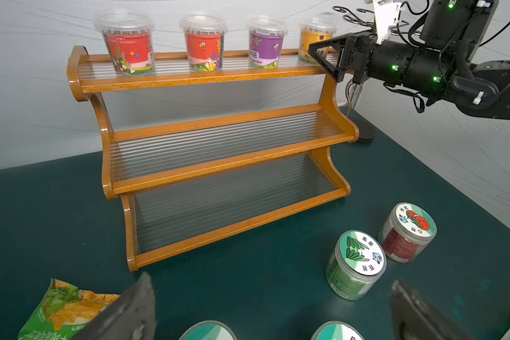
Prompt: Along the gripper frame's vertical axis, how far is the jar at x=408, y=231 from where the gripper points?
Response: 23.2 cm down

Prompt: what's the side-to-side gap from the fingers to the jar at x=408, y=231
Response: 25.7 cm to the right

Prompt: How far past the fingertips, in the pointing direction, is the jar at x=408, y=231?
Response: 28.3 cm

